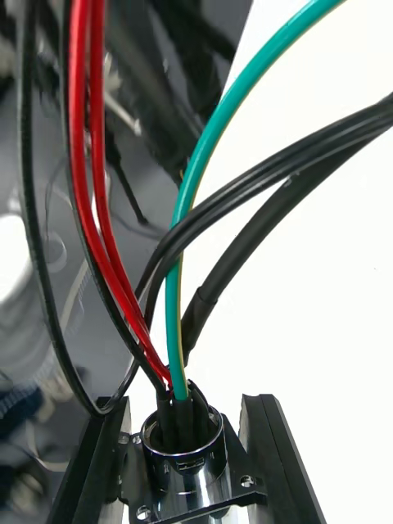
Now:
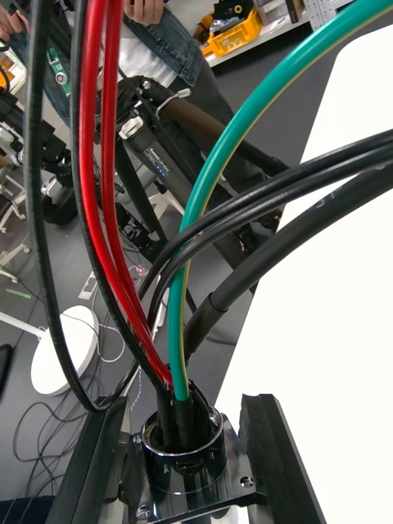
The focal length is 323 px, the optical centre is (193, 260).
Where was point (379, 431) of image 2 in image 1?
[313, 255]
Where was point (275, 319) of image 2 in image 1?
[222, 177]
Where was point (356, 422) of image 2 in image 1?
[294, 251]
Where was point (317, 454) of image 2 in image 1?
[261, 282]
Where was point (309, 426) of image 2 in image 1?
[254, 261]
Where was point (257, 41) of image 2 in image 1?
out of view
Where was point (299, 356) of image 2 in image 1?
[245, 206]
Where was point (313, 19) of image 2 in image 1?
out of view
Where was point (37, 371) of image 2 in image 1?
out of view
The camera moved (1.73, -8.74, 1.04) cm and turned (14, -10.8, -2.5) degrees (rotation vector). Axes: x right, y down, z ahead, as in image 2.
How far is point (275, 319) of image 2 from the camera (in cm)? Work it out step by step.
In image 1: (222, 177)
Lens distortion: small
Corrected for the turn = (222, 177) rotated by (-14, 10.8, 2.5) degrees = (285, 259)
Shift in y = 259 - 319 = -60 px
Pixels from centre = 259 - 260 = -1 px
Depth = (focal length · move down - pixels from centre · move ahead) / shift = (323 · (-8.74) - (-1) · 1.04) / (-60) = (-2823.02 - (-1.04)) / (-60) = -2821.98 / (-60) = 47.0 cm
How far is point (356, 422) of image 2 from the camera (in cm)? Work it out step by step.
In image 1: (294, 251)
Lens distortion: small
Corrected for the turn = (294, 251) rotated by (-14, 10.8, 2.5) degrees = (369, 340)
Shift in y = 340 - 422 = -82 px
Pixels from centre = 340 - 260 = 80 px
Depth = (focal length · move down - pixels from centre · move ahead) / shift = (323 · (-8.74) - 80 · 1.04) / (-82) = (-2823.02 - 83.2) / (-82) = -2906.22 / (-82) = 35.4 cm
